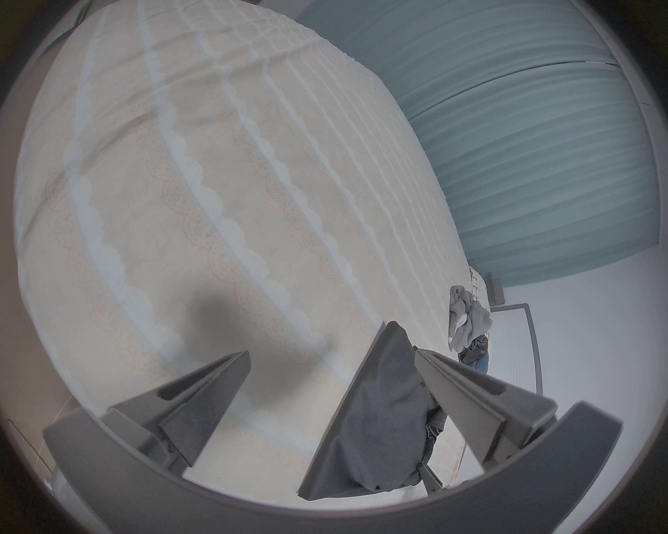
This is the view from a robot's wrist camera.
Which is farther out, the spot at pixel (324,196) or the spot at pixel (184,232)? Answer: spot at pixel (324,196)
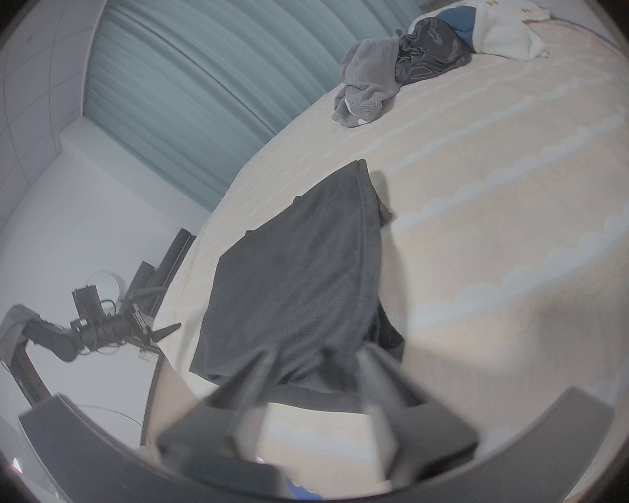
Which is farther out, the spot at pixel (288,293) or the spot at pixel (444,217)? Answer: spot at pixel (288,293)
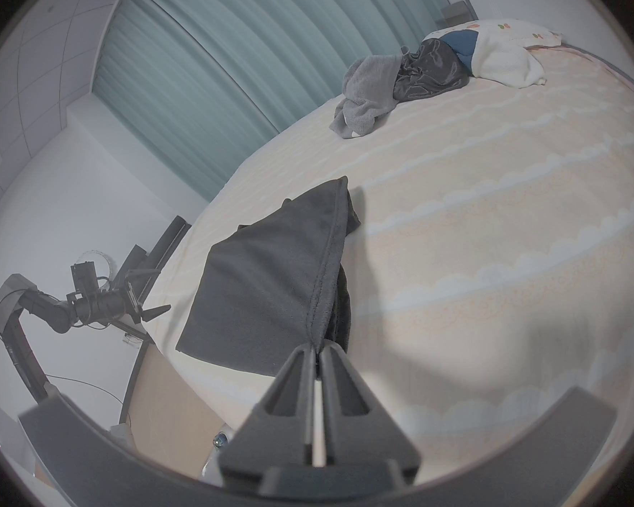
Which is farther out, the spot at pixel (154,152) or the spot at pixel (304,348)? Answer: spot at pixel (154,152)
